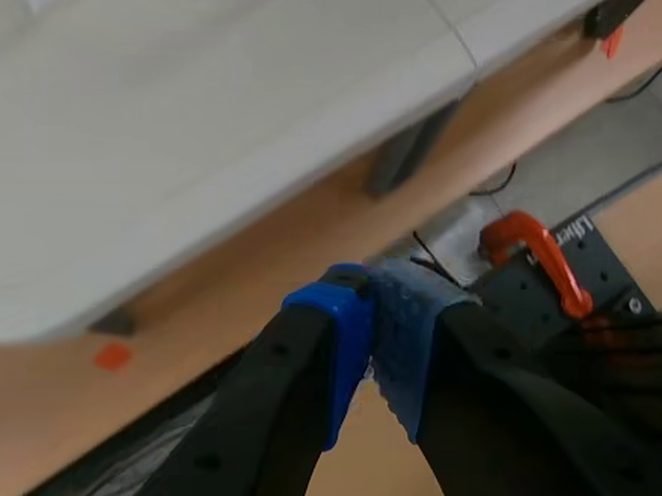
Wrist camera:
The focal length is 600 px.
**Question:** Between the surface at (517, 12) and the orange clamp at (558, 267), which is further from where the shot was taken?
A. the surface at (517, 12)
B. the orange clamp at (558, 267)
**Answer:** B. the orange clamp at (558, 267)

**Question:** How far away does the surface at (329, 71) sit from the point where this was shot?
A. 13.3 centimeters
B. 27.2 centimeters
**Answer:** B. 27.2 centimeters

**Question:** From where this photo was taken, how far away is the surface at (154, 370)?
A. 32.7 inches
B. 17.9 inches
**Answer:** B. 17.9 inches

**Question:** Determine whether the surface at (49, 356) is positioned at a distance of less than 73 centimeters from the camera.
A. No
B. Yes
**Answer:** B. Yes

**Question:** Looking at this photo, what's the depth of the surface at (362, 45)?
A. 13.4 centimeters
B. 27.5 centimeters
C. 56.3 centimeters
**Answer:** B. 27.5 centimeters

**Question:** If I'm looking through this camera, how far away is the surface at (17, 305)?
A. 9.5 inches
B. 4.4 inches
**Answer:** A. 9.5 inches

